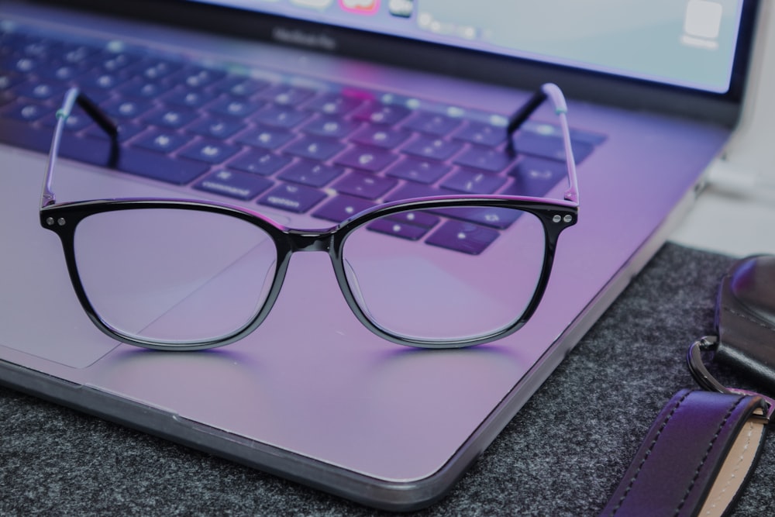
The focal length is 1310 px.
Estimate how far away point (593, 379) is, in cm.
33.6
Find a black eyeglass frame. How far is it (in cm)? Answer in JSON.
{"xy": [303, 239], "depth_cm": 33.4}
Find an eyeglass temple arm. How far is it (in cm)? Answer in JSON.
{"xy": [59, 129], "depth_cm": 39.0}
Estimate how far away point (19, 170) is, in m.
0.415
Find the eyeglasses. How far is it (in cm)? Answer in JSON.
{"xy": [253, 255], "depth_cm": 36.5}
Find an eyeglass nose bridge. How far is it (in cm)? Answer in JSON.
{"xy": [311, 240], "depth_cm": 33.4}
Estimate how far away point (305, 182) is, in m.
0.401
